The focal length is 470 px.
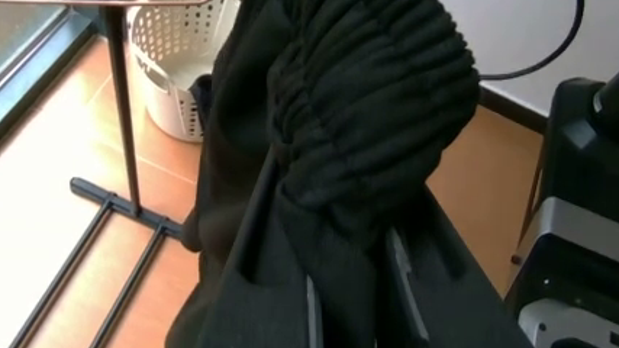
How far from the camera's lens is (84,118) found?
55.38 inches

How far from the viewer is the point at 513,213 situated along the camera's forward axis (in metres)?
1.64

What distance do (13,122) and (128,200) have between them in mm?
411

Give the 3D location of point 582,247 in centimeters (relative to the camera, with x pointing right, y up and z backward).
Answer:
(30.0, -8.0, -52.5)

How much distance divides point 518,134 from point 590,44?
0.43m

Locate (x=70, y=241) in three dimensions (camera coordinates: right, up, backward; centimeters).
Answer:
(-62.8, -17.7, -123.1)

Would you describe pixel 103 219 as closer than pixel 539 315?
No

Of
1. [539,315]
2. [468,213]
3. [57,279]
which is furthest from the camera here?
[468,213]

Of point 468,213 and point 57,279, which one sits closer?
point 57,279

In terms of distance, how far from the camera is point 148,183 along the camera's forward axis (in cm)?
136.3

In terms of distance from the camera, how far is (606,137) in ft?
1.95

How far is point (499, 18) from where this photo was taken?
1509mm

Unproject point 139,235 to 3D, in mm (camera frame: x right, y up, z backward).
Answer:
(-463, -168, -1286)

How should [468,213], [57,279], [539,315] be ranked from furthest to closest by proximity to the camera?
[468,213] → [57,279] → [539,315]

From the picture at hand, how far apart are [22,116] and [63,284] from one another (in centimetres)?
52.9

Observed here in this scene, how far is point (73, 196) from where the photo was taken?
50.70 inches

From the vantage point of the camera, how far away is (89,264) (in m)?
1.22

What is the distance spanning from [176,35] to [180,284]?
0.75 metres

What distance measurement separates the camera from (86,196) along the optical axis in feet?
4.23

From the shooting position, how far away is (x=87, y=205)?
1287mm

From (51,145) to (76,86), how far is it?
0.729 ft

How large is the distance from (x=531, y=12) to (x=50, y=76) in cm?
148.5

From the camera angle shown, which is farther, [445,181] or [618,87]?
[445,181]
